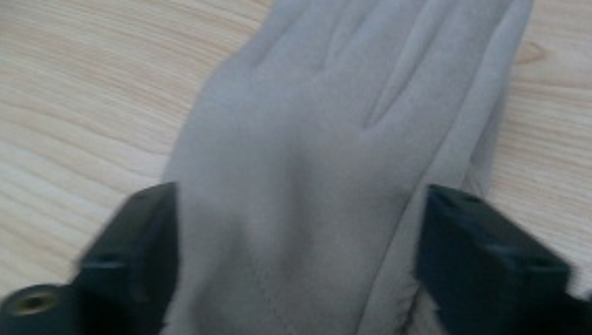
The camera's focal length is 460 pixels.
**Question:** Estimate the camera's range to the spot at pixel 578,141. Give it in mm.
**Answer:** About 159 millimeters

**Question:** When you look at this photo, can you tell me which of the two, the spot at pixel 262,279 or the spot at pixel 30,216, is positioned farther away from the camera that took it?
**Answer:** The spot at pixel 30,216

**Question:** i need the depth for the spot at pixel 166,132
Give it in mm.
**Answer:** About 171 millimeters

